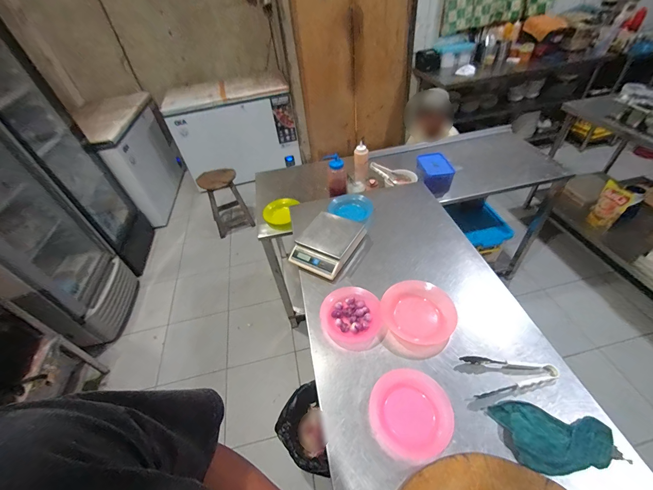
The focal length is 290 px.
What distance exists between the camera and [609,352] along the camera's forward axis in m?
1.52

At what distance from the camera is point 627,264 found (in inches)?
65.10

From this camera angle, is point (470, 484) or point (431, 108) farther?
point (431, 108)

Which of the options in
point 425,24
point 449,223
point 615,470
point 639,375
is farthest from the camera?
point 425,24

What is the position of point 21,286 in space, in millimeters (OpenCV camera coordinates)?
(-1253, 170, 1188)

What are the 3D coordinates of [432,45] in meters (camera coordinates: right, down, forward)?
(0.841, -1.586, 2.299)

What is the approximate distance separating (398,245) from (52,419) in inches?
35.58

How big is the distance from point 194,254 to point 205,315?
566 millimetres

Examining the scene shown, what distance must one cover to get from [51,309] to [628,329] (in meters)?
3.01

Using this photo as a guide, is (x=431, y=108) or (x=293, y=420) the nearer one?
(x=293, y=420)

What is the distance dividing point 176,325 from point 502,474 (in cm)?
180.9

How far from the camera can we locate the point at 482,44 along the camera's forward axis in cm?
223.3

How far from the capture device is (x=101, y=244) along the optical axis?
196.1 centimetres

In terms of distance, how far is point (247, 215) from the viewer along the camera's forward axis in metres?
2.42

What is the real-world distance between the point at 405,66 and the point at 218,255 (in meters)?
2.18

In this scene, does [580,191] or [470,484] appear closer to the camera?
[470,484]

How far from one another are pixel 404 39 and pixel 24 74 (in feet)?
8.17

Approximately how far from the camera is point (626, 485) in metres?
0.52

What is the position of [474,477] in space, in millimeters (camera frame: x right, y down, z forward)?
(251, 395, 492)

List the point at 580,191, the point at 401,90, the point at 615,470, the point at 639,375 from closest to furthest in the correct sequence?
the point at 615,470 → the point at 639,375 → the point at 580,191 → the point at 401,90

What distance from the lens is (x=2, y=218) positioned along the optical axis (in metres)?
1.33

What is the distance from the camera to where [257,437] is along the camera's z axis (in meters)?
1.36

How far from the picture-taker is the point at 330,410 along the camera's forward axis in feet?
2.16
